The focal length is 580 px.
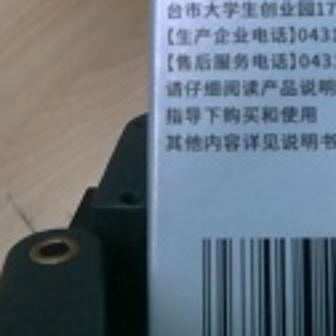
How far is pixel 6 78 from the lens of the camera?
1.143 feet

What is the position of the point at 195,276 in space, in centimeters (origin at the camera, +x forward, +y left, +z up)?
(7.0, -0.4, -1.3)

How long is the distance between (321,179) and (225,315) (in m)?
0.02

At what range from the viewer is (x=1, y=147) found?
0.34 metres

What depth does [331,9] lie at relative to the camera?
0.232 ft

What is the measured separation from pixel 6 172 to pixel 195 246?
28.1 centimetres

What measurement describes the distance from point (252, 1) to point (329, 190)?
1.01 inches

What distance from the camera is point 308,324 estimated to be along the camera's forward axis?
68 millimetres

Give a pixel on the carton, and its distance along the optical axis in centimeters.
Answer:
[308,43], 7.1 centimeters

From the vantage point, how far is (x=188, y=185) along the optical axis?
0.234ft

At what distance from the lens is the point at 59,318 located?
2.53 inches

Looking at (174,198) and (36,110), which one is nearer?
(174,198)

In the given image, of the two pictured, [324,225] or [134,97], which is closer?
[324,225]

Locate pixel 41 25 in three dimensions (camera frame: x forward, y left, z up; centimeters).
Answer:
(35.4, 7.6, 8.7)

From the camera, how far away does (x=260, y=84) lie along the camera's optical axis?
7.1cm

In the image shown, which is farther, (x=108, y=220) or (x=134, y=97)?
(x=134, y=97)

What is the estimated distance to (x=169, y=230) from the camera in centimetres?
7.1

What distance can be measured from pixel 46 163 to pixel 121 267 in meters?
0.26
